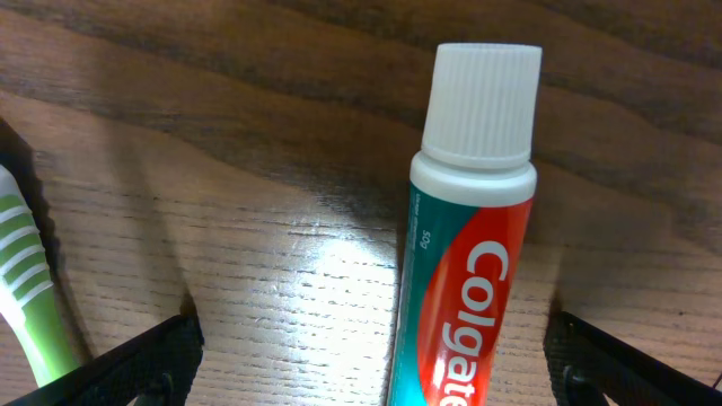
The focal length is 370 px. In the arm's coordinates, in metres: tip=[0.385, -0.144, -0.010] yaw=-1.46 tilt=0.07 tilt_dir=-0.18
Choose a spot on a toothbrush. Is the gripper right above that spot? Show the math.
Toothbrush: at (28, 310)
Where the gripper would land: (360, 331)
Error right in the image: about -0.075 m
Error up in the image: about 0.013 m
Image right, in the arm's axes = (cos(yaw), sin(yaw)) = (cos(-1.46), sin(-1.46)) = (0.111, -0.994)
Image up, in the arm's axes = (-sin(yaw), cos(yaw)) = (0.994, 0.111)
Move = error right * image right + error up * image up = -0.075 * (0.111, -0.994) + 0.013 * (0.994, 0.111) = (0.005, 0.076) m
Target = tip + move = (0.385, -0.144) + (0.005, 0.076) = (0.390, -0.068) m
Length of the move = sqrt(0.005^2 + 0.076^2) = 0.076 m
Lined up (within 0.02 m)? 0.076 >= 0.02, so no
